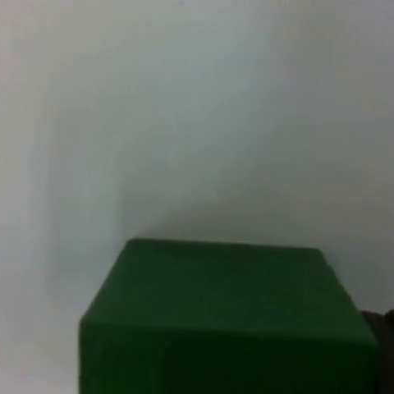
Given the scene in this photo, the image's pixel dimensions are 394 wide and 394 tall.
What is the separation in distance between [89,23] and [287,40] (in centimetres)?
4.9

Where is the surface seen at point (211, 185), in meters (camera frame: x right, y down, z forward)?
(0.004, -0.003, 0.131)

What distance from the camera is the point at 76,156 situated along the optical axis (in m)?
0.132

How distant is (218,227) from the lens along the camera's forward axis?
0.133 meters

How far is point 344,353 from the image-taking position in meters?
0.085

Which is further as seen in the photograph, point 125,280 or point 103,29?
point 103,29

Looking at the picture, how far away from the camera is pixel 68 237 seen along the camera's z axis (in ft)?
0.447

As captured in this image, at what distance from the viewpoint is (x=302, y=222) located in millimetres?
132

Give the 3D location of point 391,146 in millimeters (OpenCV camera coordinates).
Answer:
(48, -13, 127)

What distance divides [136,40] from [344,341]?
86 mm

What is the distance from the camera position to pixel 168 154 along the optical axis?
0.131 metres

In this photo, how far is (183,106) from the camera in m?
0.128

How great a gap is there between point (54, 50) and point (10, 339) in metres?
0.081

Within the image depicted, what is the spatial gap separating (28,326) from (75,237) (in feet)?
0.100

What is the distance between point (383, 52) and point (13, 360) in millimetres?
130

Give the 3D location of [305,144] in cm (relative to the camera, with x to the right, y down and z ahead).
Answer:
(2.8, -1.3, 12.8)

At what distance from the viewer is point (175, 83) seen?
127mm

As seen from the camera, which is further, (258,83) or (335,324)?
(258,83)

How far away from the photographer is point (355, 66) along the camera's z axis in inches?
4.88

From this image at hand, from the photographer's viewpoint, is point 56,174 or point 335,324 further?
point 56,174

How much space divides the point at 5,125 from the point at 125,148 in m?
0.032
